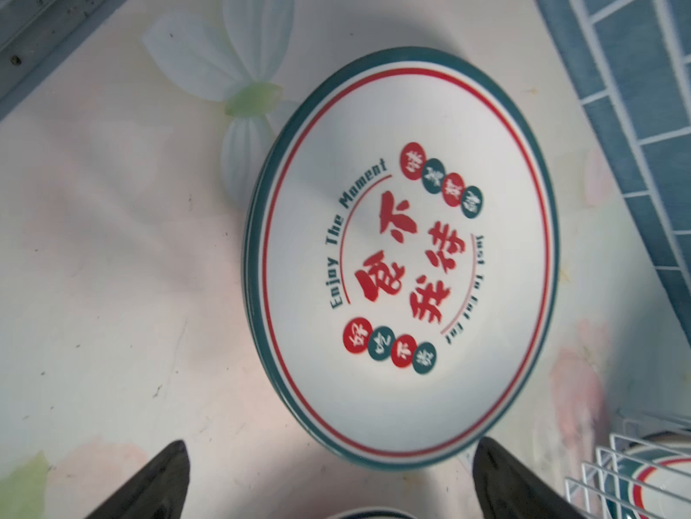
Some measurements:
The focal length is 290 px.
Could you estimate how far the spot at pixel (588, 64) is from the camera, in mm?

291 mm

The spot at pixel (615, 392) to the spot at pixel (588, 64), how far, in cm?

31.7 cm

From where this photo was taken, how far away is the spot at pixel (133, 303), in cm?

13.1 cm

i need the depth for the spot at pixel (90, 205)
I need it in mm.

124 mm

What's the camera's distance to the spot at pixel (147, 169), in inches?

5.3 in

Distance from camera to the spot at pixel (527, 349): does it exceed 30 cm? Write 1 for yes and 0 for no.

0

